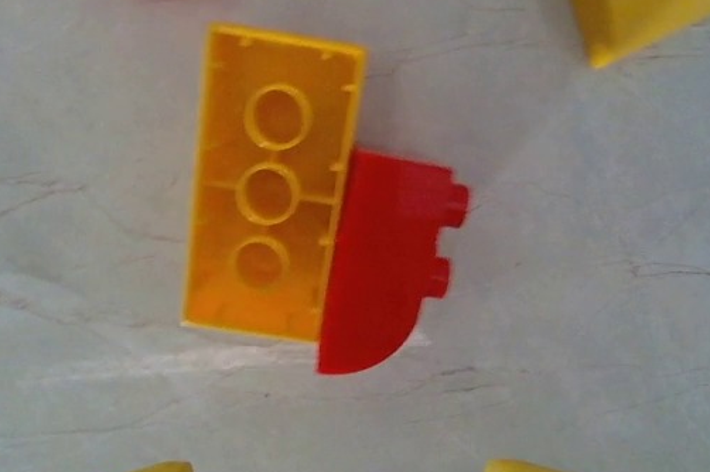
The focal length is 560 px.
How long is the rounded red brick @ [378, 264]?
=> around 43 millimeters
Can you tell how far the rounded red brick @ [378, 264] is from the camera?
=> Looks like 112 millimeters.
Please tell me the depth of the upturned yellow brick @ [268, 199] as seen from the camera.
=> 119 millimeters, roughly.
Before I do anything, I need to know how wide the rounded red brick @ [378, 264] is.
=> My estimate is 25 millimeters.
